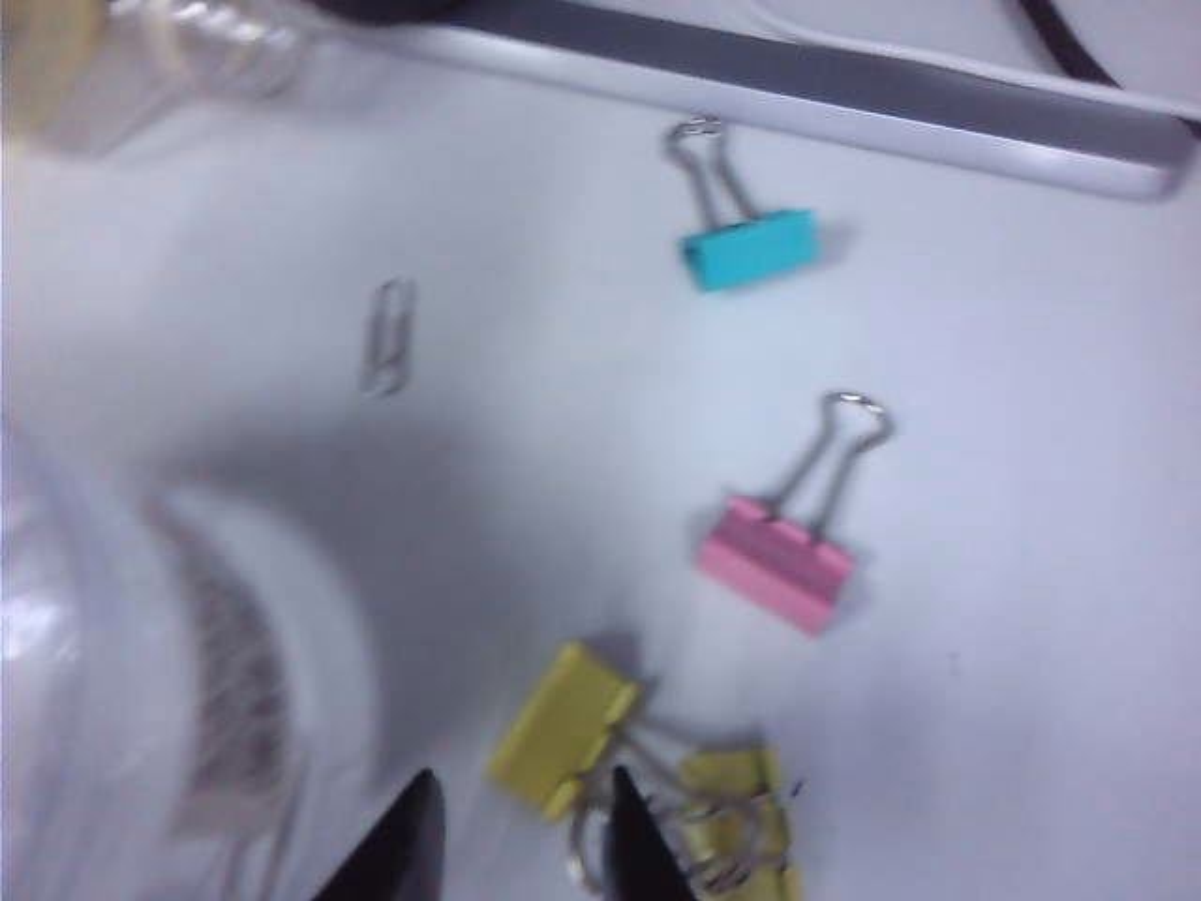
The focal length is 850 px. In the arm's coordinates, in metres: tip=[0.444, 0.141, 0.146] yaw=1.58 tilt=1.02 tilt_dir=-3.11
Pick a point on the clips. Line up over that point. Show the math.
Clips: at (565, 729)
Where the gripper would land: (574, 815)
Error right in the image ≈ -0.001 m
Error up in the image ≈ 0.013 m
Image right, in the arm's axes = (cos(yaw), sin(yaw)) = (cos(1.58), sin(1.58)) = (-0.009, 1.000)
Image up, in the arm's axes = (-sin(yaw), cos(yaw)) = (-1.000, -0.009)
Move = error right × image right + error up × image up = -0.001 × (-0.009, 1.000) + 0.013 × (-1.000, -0.009) = (-0.013, -0.001) m
Goal = tip + move = (0.444, 0.141) + (-0.013, -0.001) = (0.431, 0.140) m
Distance to move = √((-0.013)² + (-0.001)²) = 0.013 m
Lined up already (within 0.02 m)? 0.013 < 0.02, so yes
